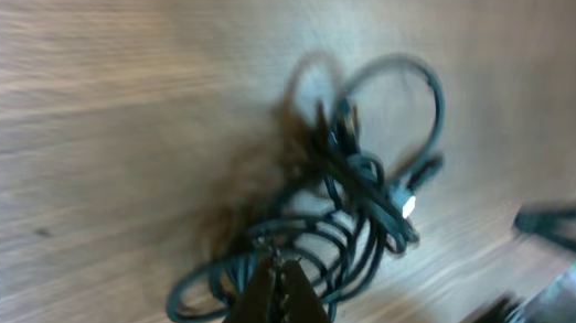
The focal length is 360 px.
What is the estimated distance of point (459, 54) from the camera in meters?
0.307

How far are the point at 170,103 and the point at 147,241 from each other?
76 millimetres

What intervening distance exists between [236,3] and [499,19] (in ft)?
0.883

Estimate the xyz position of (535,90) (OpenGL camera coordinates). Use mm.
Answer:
(284, 81, -408)

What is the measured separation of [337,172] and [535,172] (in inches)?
15.20

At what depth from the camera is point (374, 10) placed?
24.0cm

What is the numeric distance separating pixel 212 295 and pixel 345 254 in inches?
3.57

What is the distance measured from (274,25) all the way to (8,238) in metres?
0.167

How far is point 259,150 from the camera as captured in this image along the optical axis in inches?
8.62

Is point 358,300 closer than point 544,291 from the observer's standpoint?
Yes

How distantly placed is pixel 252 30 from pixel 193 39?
3.4cm

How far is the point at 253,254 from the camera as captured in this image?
0.730 ft

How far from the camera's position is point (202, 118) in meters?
0.192

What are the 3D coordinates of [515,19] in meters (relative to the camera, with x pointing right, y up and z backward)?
(0.223, 0.139, -0.344)

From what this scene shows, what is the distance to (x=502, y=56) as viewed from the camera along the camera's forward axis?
1.145 feet

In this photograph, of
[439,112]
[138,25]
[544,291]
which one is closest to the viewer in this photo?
[138,25]

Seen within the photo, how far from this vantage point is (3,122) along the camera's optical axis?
14.4cm

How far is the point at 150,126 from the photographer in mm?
178

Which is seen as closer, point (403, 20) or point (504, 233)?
point (403, 20)

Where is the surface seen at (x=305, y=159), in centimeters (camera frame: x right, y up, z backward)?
(1.1, 0.2, -24.1)

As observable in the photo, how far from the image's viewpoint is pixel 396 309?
36.2 cm

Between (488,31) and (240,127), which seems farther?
(488,31)

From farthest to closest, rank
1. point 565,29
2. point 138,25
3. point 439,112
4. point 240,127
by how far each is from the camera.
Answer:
point 565,29 > point 439,112 > point 240,127 > point 138,25
